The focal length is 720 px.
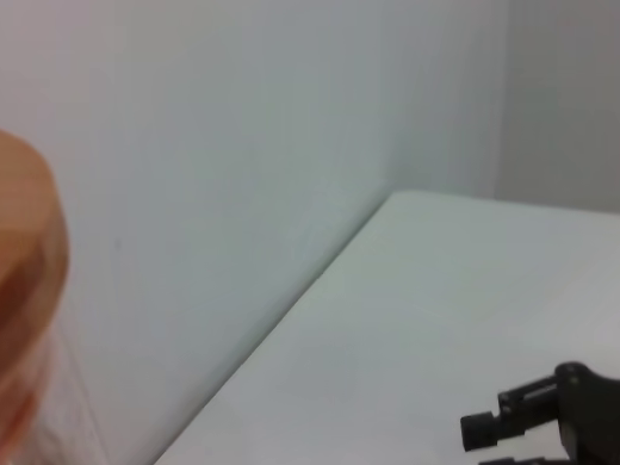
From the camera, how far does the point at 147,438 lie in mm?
478

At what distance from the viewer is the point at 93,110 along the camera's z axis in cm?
39.0

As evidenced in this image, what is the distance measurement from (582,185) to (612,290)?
51.6cm

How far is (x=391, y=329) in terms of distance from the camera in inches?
22.78

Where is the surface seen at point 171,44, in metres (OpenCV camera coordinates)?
(-0.082, -0.112, 0.435)

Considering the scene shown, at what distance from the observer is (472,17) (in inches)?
35.90

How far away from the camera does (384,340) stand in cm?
56.6

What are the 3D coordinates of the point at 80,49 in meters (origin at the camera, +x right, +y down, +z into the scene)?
(-0.117, -0.094, 0.376)

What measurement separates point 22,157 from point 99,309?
290mm

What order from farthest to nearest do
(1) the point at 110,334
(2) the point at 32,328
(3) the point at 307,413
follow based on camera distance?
(3) the point at 307,413, (1) the point at 110,334, (2) the point at 32,328

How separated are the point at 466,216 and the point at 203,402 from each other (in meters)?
0.351

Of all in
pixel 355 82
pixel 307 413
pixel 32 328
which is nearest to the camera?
pixel 32 328

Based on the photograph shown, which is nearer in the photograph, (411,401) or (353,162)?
(411,401)

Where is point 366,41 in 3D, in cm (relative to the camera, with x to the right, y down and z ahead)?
(5.1, -17.4, 66.3)

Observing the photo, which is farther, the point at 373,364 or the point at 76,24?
the point at 373,364

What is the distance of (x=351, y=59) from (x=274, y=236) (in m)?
0.180

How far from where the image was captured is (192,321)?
19.72 inches

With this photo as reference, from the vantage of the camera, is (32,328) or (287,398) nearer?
(32,328)

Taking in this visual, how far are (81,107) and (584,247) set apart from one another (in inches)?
18.93

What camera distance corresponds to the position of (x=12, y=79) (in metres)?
0.343

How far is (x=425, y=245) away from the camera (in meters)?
0.697

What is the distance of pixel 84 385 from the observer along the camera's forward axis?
418 mm

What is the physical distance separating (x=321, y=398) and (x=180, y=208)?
0.549 feet
